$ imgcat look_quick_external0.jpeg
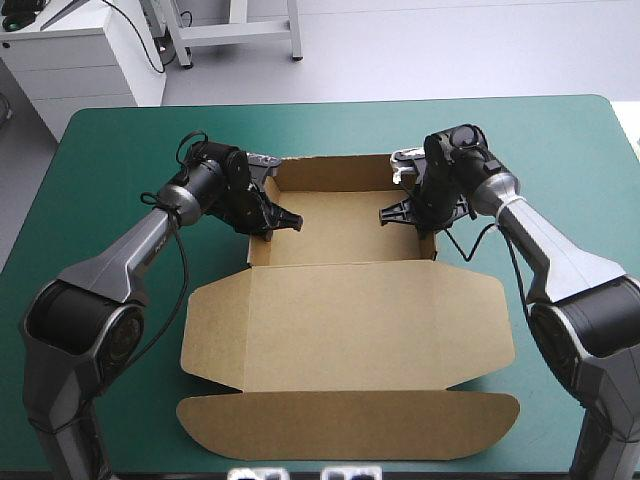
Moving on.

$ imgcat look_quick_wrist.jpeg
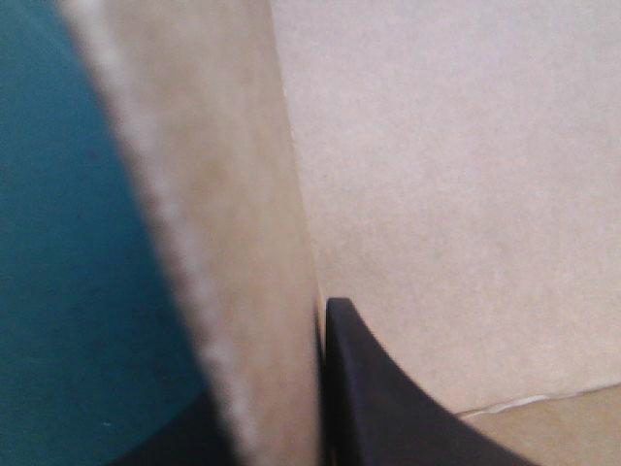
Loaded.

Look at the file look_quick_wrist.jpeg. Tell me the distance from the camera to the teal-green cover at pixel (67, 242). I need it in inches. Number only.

5.7

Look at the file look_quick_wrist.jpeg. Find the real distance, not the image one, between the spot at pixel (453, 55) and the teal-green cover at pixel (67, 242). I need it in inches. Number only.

5.0

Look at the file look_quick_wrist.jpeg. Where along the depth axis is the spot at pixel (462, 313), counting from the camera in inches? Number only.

6.4

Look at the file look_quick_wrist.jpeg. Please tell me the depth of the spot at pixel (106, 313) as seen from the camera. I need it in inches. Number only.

5.9

